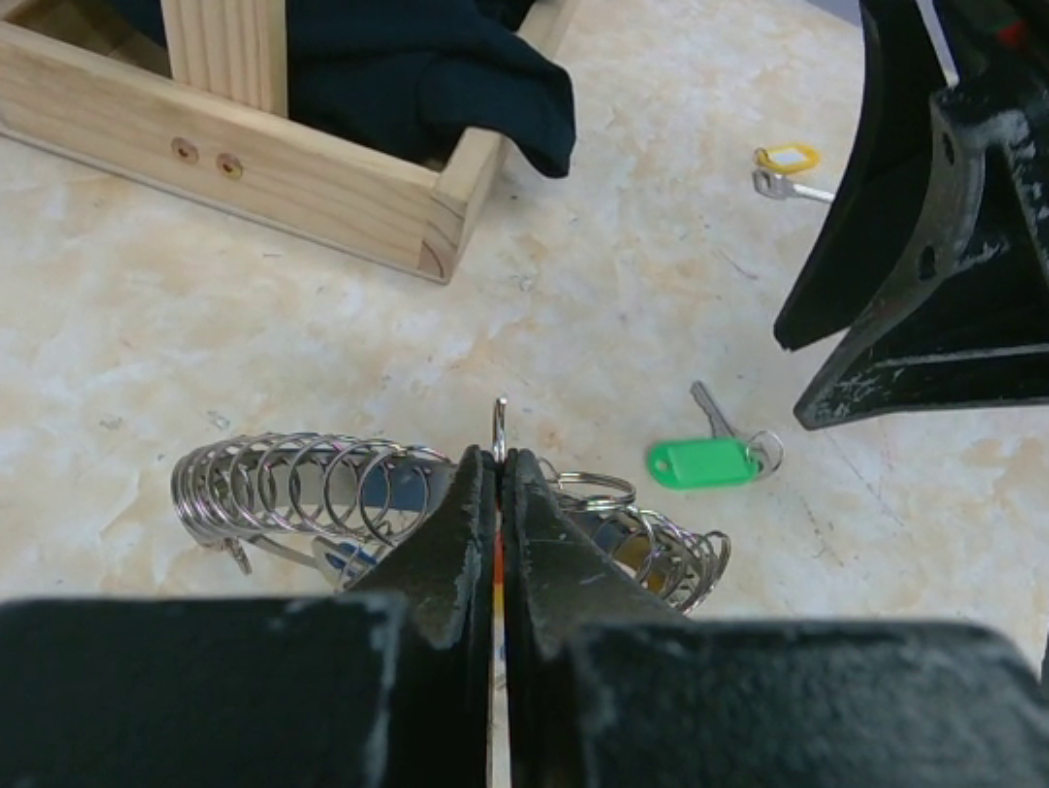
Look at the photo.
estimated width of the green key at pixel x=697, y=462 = 0.8 inches
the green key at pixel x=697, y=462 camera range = 12.4 inches
